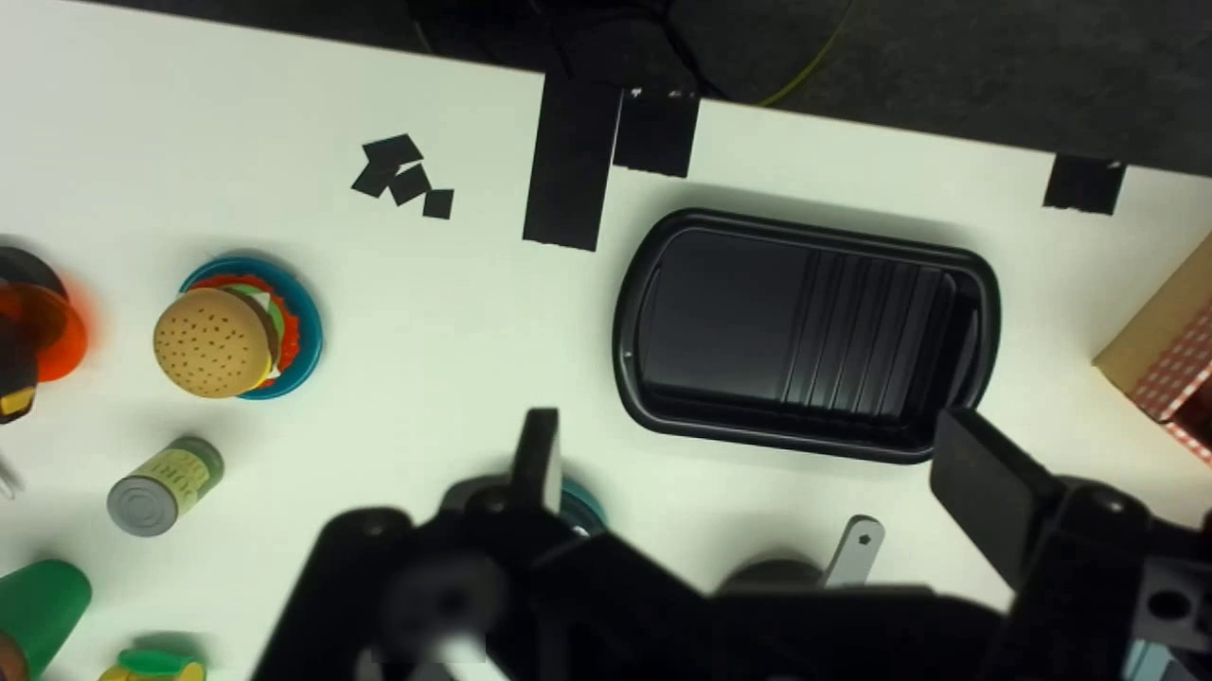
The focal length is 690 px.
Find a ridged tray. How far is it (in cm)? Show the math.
Location: (721, 312)
Opposite edges: (615, 310), (992, 368)
Size in the image = √((992 − 615)² + (368 − 310)²) = 381 px
True size ≈ 25.5 cm
Depth = focal length × true size ÷ size in the image = 690 × 25.5 ÷ 381 = 46.2 cm
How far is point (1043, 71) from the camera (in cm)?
120.8
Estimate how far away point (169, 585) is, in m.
0.53
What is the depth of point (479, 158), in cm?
45.0
